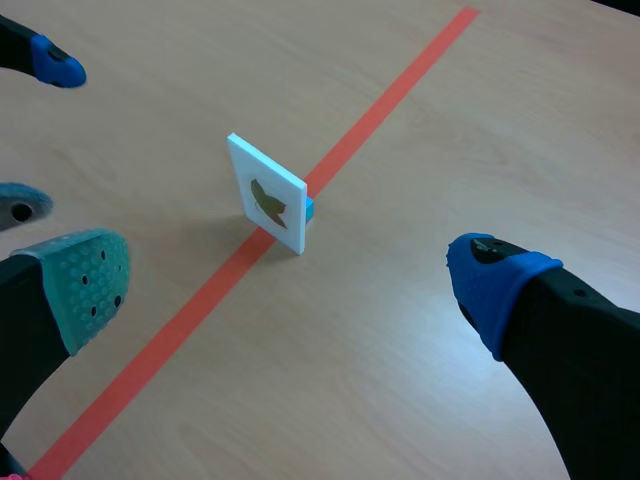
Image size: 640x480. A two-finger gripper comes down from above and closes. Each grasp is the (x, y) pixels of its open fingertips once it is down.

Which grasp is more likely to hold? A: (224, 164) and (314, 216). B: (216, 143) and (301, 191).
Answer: A

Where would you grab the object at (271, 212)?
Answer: [[214, 164], [330, 211]]

